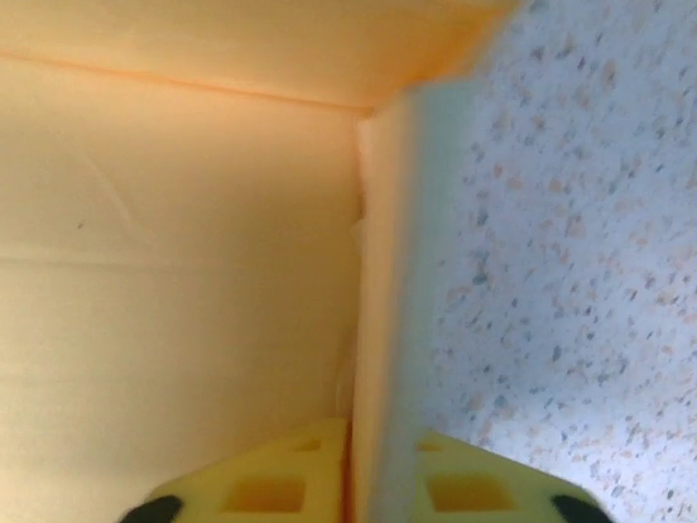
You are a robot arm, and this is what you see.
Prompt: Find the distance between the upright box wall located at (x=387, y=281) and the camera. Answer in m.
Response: 0.09 metres

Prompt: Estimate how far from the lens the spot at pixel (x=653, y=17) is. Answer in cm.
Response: 9 centimetres

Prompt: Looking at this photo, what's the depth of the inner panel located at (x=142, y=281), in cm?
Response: 8 centimetres

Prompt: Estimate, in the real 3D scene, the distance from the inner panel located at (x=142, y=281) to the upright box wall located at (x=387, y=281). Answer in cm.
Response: 4 centimetres

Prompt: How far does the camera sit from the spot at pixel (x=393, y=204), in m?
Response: 0.08 metres

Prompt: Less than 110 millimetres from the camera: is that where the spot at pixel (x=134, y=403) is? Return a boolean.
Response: true

